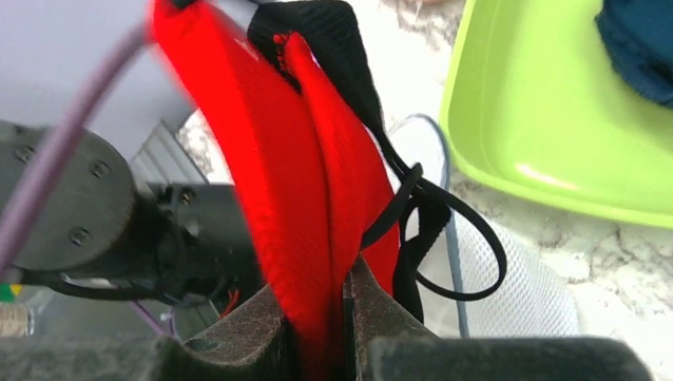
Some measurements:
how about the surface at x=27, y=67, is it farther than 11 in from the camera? yes
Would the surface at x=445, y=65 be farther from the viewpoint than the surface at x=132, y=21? no
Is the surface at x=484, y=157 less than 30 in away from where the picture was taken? yes
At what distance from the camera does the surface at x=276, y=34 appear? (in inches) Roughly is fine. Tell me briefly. 4 in or so.
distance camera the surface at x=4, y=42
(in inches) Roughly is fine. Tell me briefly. Close to 21 in.
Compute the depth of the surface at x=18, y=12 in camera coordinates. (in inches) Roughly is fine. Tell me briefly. Roughly 20 in from the viewpoint.
